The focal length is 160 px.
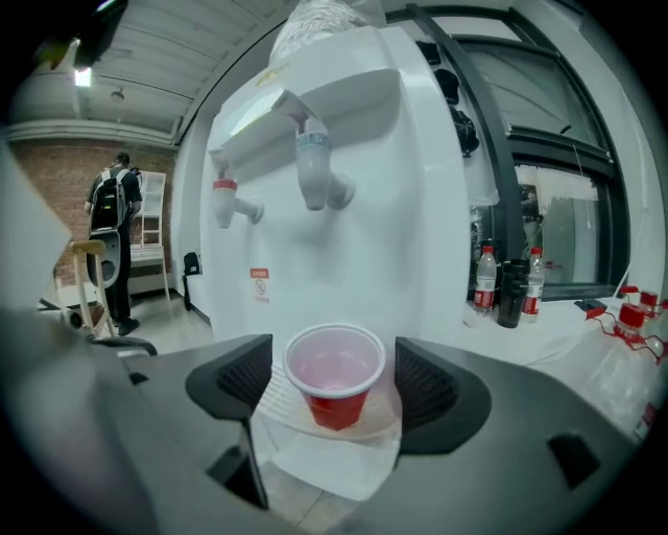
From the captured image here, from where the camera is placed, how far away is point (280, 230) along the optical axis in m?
0.164

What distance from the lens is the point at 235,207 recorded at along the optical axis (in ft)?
0.477

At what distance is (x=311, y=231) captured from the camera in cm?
14.9

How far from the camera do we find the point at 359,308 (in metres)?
0.133

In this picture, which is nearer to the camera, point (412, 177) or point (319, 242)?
point (412, 177)

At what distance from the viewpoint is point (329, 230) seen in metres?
0.141

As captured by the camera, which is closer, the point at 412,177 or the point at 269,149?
the point at 412,177

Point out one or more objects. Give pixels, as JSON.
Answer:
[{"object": "person", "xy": [135, 191]}, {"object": "water dispenser", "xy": [343, 208]}]

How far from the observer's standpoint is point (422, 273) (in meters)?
0.096

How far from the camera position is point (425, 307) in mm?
93

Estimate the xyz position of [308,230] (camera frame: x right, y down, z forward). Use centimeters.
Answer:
(-2.5, -3.1, 15.0)

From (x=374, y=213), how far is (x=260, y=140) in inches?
6.16

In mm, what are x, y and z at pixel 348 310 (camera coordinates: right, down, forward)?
(13, 44, 138)

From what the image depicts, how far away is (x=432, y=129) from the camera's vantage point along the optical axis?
75 millimetres

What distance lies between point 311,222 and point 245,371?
0.128 m

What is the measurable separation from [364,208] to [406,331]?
0.105m

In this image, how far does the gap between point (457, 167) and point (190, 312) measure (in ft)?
6.644

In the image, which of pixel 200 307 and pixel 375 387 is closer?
pixel 375 387
